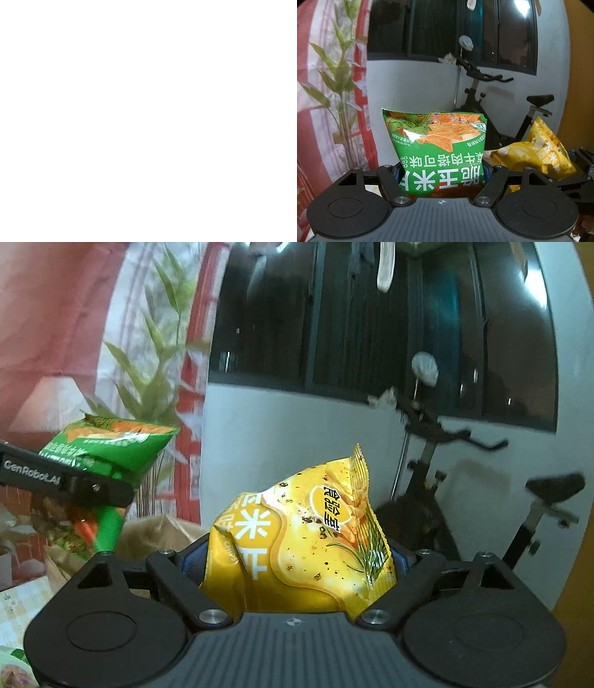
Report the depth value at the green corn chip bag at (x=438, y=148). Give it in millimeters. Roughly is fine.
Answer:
About 110 mm
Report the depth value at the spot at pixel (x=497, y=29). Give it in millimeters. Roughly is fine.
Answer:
About 1225 mm
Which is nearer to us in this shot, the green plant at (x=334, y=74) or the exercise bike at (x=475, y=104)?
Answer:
The green plant
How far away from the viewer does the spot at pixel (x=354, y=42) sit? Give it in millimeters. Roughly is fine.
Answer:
About 450 mm
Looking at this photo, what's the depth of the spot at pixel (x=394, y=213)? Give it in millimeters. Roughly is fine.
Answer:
About 49 mm
